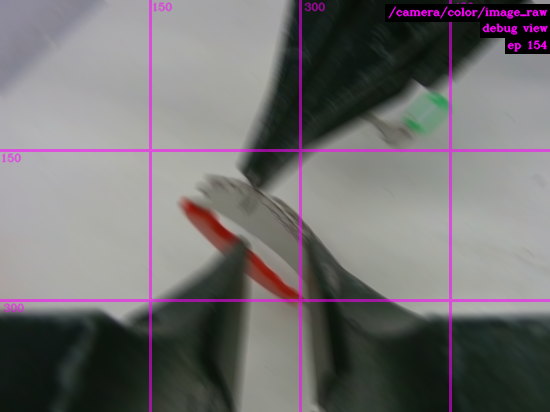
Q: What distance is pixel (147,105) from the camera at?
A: 0.420 metres
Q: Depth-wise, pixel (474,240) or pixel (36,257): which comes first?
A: Pixel (474,240)
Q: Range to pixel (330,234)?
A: 0.292 metres
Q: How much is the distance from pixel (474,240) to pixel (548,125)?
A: 0.128 metres
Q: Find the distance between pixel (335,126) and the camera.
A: 0.150 metres
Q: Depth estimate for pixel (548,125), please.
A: 0.297 metres
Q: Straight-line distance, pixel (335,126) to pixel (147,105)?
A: 0.332 metres
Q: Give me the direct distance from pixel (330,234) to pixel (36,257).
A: 0.275 metres
